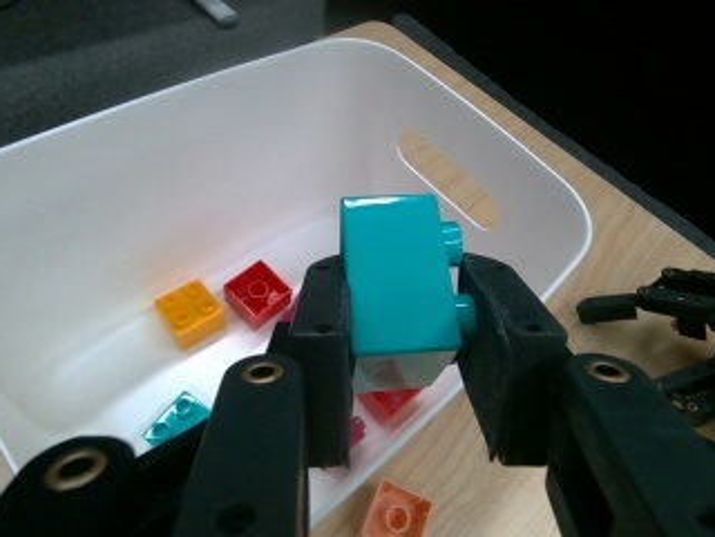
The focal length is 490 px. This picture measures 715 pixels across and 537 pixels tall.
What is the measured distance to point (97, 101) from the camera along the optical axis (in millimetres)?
1282

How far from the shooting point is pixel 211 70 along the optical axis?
144.5cm

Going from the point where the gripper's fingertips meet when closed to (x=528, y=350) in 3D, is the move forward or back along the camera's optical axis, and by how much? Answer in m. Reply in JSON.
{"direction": "back", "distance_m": 0.039}

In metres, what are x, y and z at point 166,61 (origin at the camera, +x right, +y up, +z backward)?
(-0.564, 0.610, -1.426)

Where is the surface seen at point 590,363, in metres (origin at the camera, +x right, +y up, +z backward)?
(0.034, -0.014, -0.071)

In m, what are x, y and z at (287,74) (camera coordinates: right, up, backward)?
(-0.038, 0.106, -0.265)

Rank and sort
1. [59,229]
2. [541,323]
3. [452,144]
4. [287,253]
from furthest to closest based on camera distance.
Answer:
[287,253] > [452,144] > [59,229] > [541,323]

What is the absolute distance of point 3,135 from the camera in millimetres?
1161

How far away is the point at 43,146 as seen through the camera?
196 mm

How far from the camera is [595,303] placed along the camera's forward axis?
359mm

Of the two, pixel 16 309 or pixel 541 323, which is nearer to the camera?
pixel 541 323

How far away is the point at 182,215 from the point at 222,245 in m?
0.049

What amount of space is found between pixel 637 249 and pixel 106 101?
4.360ft

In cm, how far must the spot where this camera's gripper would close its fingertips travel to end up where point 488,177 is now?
17.7

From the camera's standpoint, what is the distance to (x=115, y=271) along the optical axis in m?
0.273

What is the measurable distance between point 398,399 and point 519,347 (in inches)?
8.76

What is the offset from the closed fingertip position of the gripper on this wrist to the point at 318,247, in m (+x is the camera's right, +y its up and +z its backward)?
(-0.039, 0.023, -0.249)

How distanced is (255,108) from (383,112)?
0.265 ft

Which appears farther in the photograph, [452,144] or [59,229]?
[452,144]

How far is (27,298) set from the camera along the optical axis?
0.780 feet

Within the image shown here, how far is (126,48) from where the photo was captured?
143.1cm

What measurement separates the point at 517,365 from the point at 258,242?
0.292 meters

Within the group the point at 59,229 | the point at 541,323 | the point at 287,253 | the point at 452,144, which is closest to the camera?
the point at 541,323

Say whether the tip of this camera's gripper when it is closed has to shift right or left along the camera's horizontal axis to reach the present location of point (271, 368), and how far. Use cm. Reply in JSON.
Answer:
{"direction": "left", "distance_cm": 2.2}

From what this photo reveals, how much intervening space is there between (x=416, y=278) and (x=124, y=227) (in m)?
0.210

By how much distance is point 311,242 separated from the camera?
363 millimetres
